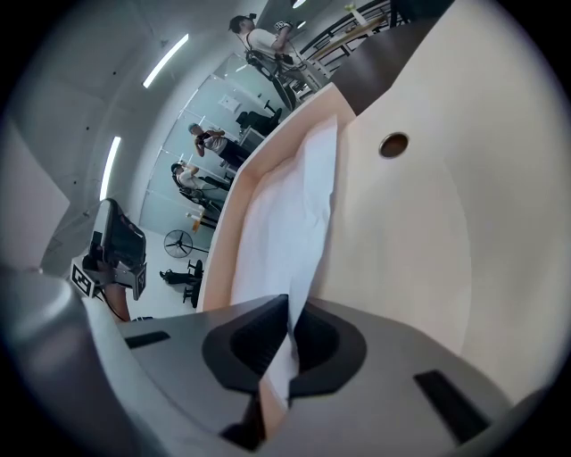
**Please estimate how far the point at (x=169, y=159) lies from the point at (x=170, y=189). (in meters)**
0.75

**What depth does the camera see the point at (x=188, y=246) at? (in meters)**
3.23

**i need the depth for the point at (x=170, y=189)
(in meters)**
2.69

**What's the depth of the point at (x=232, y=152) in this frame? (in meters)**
2.11

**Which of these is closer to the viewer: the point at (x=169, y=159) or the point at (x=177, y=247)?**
point at (x=169, y=159)

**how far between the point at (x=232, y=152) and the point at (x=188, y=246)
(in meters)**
2.80

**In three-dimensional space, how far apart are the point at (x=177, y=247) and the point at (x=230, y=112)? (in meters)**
3.74

